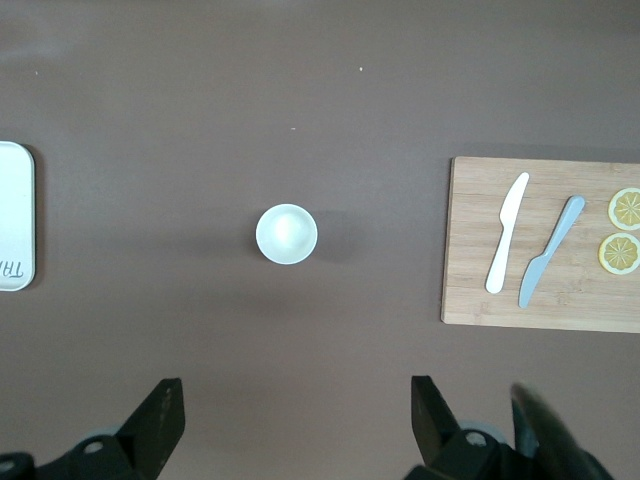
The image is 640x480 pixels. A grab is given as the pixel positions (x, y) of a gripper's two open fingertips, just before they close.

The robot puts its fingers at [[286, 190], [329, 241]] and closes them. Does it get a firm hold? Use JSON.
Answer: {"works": false, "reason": "slips"}

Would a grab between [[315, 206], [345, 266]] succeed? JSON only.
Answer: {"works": false, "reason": "slips"}

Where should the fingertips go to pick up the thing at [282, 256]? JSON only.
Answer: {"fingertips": [[278, 202], [303, 262]]}

